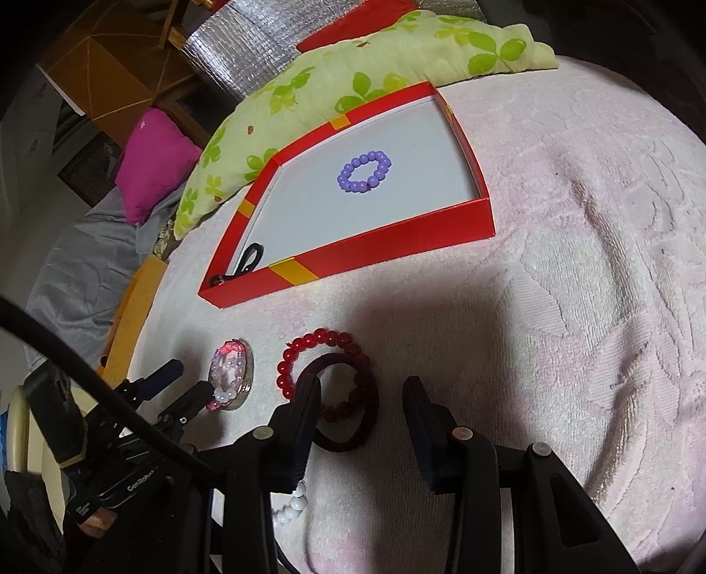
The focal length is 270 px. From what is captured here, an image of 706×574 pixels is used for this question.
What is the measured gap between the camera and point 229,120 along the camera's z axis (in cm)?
44.1

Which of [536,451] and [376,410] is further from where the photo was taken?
[376,410]

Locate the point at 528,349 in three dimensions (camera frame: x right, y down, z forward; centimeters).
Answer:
(7.8, 1.8, 10.5)

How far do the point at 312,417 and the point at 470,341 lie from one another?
80 mm

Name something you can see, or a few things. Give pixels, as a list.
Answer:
- dark red band (353, 406)
- red bead bracelet (308, 349)
- purple bracelet (364, 172)

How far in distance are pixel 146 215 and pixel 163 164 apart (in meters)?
0.19

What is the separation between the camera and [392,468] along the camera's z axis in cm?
11.5

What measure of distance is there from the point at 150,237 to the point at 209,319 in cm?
62.7

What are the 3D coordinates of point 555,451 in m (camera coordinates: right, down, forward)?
(0.084, 0.060, 0.081)

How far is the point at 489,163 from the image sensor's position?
175 mm

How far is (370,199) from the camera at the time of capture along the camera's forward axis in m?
0.21

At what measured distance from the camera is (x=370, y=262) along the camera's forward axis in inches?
6.90

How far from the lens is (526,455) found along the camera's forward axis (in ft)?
0.21

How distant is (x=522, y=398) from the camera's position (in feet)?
0.32

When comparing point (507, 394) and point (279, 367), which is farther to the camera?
point (279, 367)

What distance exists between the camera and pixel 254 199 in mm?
329

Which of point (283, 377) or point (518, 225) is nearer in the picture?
point (518, 225)

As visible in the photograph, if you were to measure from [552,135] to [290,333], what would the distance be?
28.0cm
